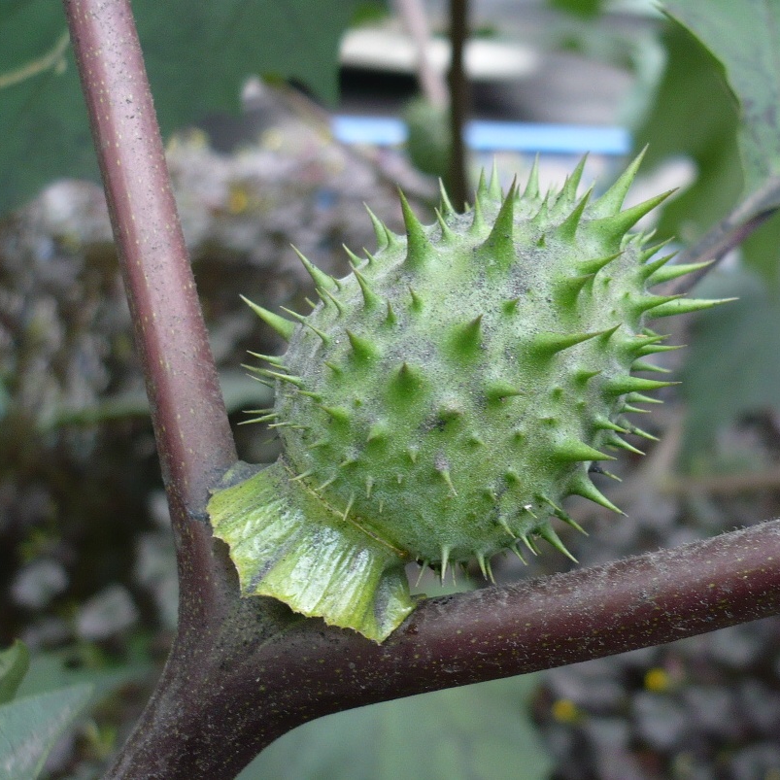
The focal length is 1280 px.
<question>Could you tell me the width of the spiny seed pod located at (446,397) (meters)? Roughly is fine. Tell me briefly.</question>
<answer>Roughly 0.04 meters.</answer>
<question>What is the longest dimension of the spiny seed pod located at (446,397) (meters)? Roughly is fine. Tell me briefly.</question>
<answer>around 0.06 meters</answer>
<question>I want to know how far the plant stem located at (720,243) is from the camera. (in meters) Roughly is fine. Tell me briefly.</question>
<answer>The camera is 0.15 meters from the plant stem located at (720,243).</answer>
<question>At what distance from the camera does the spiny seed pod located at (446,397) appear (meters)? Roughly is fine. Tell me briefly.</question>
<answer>The depth is 0.13 meters.</answer>
